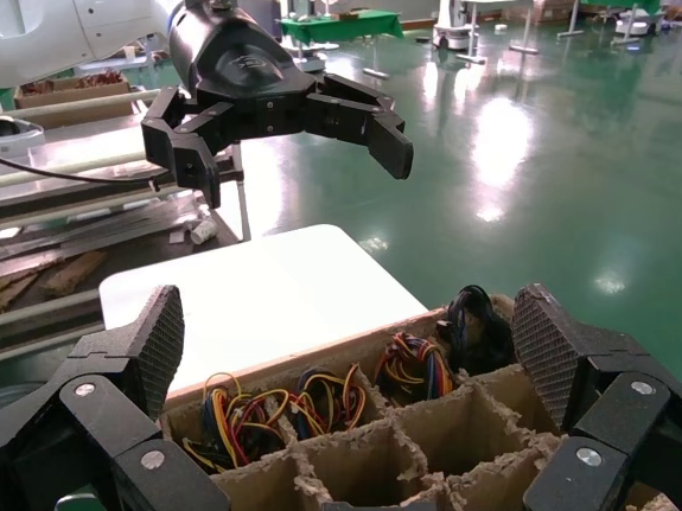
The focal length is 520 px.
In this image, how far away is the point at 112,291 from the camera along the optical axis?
105.1cm

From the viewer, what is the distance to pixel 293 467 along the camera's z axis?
1.379ft

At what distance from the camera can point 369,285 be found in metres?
1.07

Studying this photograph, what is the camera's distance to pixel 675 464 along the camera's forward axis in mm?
95

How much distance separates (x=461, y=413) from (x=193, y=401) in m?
0.25

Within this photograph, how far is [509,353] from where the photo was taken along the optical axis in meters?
0.55

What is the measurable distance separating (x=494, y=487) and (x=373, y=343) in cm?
17.8

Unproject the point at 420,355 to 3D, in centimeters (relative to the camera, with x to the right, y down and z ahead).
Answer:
(7.5, 9.5, 49.7)

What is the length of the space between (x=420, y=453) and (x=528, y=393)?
168mm

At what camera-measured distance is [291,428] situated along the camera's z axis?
1.459 ft

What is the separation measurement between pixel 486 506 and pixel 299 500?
154 mm

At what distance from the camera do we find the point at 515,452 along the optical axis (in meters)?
0.43

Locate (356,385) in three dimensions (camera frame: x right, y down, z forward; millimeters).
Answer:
(14, 128, 505)

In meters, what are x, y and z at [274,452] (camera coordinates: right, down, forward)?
(-0.059, 0.175, 0.451)

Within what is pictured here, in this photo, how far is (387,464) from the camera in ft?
1.53

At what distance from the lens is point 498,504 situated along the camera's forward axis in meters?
0.42
